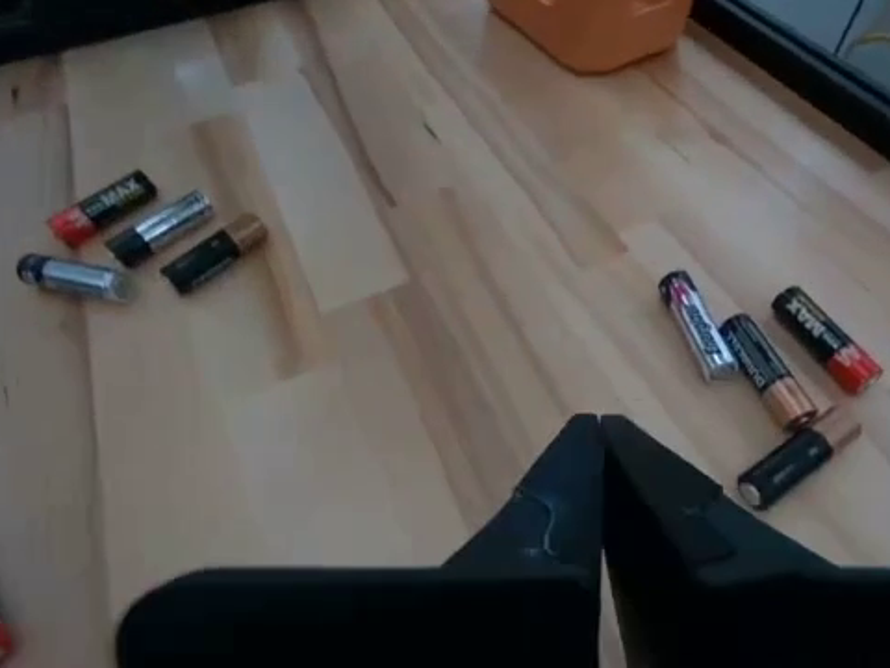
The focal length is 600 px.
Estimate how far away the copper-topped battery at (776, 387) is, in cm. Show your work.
Real span ≈ 4.8 cm
Edges: (729, 320), (803, 424)
Apparent span = √((803 - 729)² + (424 - 320)²) = 128 px
Depth = focal length × real span / apparent span = 600 × 4.8 / 128 = 22.5 cm
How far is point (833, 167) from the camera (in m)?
0.311
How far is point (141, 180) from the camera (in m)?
0.297
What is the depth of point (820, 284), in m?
0.264
